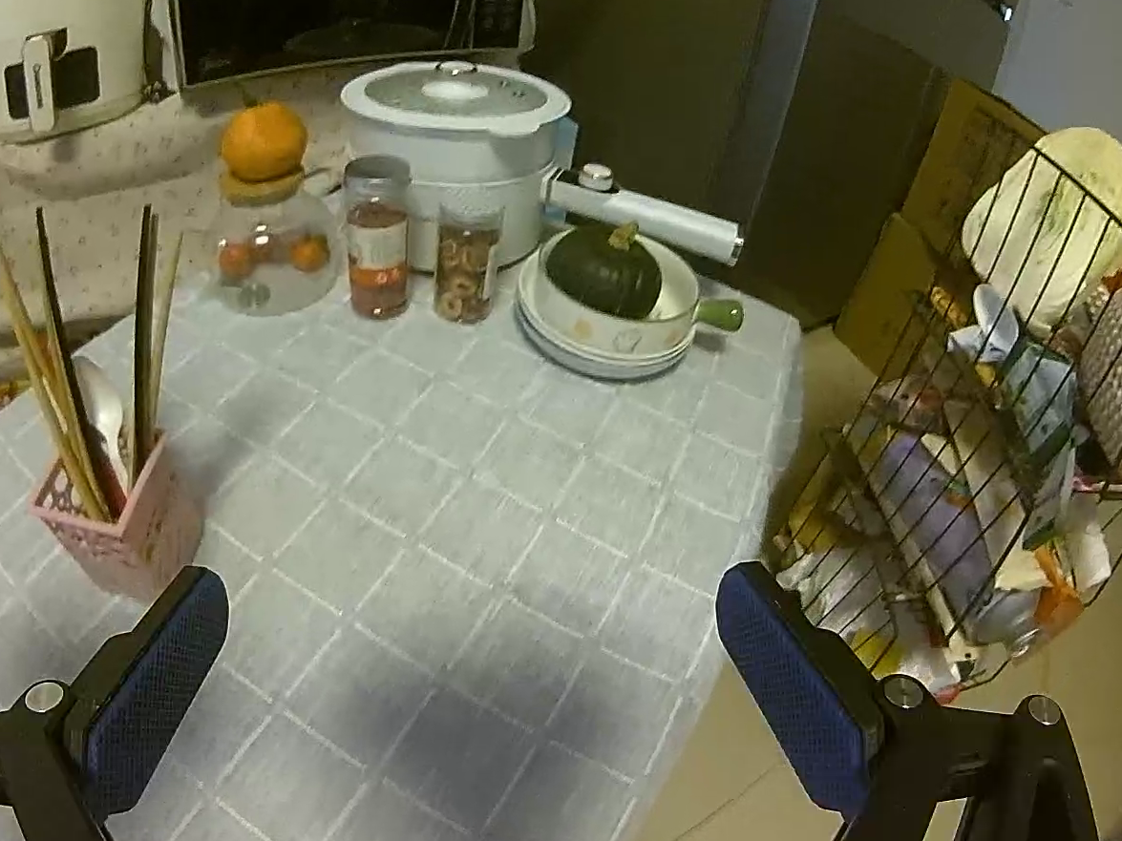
**In the actual world, the green pumpkin at (595, 265) is how far from the orange at (266, 136)? [millimeters]**
304 mm

**Quick one: is the green pumpkin under 40 mm wide?**
no

